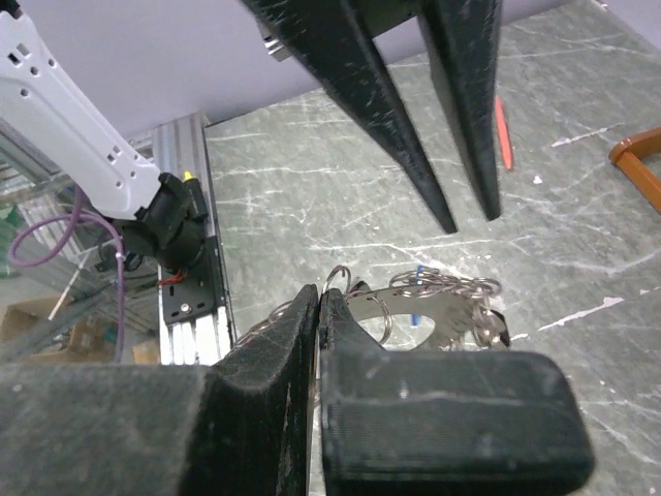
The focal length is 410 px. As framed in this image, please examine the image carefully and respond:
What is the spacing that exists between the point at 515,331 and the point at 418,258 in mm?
138

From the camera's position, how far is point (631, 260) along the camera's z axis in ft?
1.51

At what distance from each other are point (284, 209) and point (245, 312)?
6.29 inches

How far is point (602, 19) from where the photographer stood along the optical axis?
67.1 cm

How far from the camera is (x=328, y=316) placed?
4.29 inches

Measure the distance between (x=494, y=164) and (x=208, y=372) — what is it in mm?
119

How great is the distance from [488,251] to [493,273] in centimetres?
3.0

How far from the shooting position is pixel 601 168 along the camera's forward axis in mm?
527

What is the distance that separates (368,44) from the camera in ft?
0.34

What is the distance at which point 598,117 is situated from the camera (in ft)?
1.87

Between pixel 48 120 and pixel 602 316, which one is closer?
pixel 48 120

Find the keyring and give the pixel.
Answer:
[445,290]

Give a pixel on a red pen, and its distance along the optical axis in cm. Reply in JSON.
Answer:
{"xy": [503, 130], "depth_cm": 58.1}

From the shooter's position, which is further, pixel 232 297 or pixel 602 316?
pixel 232 297

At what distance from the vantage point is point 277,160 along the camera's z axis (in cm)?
63.7

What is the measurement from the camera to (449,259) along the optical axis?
1.639 ft

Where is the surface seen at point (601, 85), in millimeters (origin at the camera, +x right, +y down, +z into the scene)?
(393, -238, 599)

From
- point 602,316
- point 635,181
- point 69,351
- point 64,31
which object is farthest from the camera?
point 69,351

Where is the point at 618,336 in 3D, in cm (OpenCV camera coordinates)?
(29.4, 9.6, 42.2)
